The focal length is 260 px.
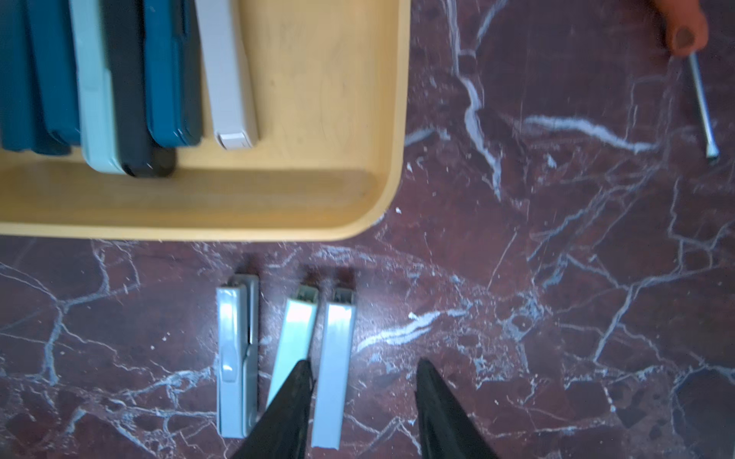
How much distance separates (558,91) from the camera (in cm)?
24.6

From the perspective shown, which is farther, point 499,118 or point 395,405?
point 395,405

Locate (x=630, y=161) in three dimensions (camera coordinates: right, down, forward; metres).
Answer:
(0.264, -0.059, 0.252)

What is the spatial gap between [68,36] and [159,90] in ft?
0.273

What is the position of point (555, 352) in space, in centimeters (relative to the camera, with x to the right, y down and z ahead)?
(20.2, 12.3, 26.8)

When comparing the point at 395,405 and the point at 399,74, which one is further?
the point at 395,405

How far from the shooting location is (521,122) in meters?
0.248

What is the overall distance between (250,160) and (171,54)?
9.1cm

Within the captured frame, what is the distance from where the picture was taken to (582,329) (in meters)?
0.266

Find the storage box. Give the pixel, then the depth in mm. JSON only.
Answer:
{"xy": [398, 119], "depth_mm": 176}

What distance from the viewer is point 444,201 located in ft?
0.832

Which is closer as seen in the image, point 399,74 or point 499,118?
point 399,74

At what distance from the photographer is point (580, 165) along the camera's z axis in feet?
0.827

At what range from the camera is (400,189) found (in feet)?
0.827

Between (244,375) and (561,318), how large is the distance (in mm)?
315

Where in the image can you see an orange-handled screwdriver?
[684,26]

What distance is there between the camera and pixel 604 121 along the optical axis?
0.817ft

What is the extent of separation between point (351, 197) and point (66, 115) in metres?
0.240

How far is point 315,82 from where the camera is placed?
0.785 ft
